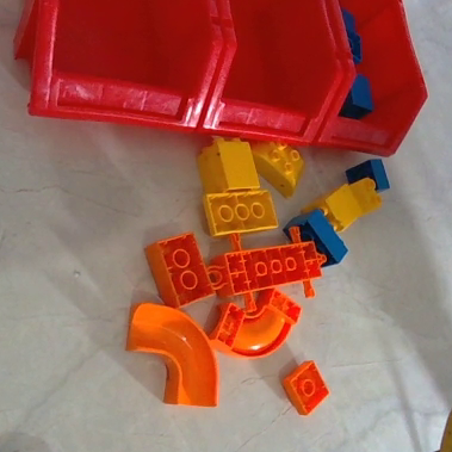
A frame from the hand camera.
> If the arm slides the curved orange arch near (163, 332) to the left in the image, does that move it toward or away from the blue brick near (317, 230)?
away from
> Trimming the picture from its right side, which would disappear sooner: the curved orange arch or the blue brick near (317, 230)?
the blue brick
